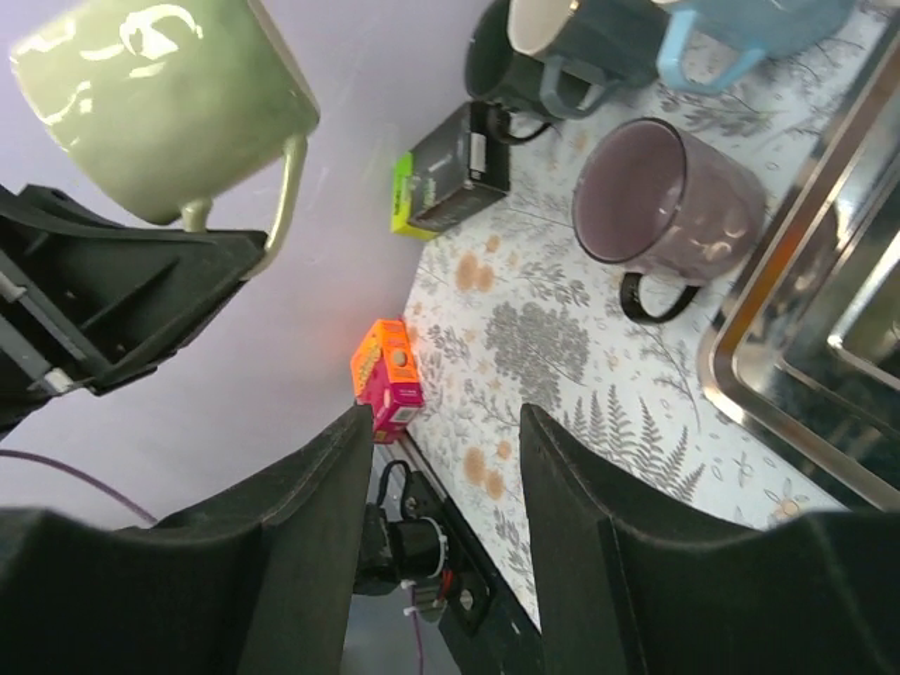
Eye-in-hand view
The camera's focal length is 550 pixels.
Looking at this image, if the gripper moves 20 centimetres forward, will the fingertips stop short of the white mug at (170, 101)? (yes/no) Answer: no
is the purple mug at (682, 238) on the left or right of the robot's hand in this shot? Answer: right
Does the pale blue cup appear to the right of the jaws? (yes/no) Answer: yes
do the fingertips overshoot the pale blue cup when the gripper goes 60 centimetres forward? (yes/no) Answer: yes
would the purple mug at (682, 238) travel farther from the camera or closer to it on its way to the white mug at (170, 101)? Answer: closer
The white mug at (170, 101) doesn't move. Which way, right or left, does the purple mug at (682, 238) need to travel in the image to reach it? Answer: left
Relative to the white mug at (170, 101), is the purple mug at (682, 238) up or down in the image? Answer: down
